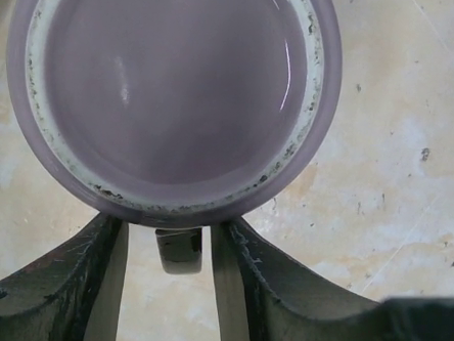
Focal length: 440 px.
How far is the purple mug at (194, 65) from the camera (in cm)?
10.1
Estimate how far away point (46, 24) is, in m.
0.10
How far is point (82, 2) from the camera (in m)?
0.10
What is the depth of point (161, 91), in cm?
10.4
